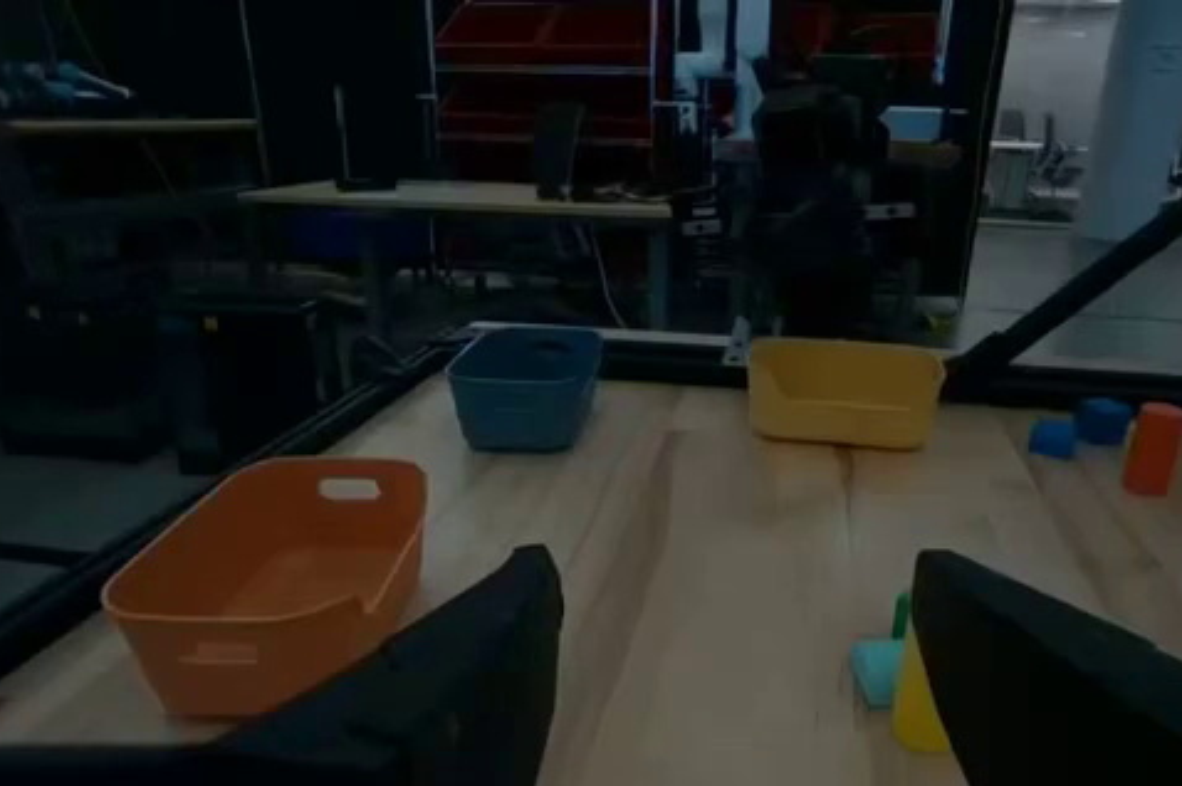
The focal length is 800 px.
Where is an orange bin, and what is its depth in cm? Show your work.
Location: (268, 589)
Edge pixels: (138, 659), (426, 490)
Size in pixels = √((426 - 138)² + (659 - 490)²) = 334 px
Real size ≈ 15.7 cm
Distance from the camera = focal length · real size / size in pixels = 800 · 15.7 / 334 = 37.6 cm
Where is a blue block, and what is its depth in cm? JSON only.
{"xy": [1054, 431], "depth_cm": 61.9}
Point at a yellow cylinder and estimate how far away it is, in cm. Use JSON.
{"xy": [916, 725], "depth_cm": 32.6}
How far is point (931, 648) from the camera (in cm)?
10.3
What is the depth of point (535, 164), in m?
2.866
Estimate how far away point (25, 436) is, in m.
2.447
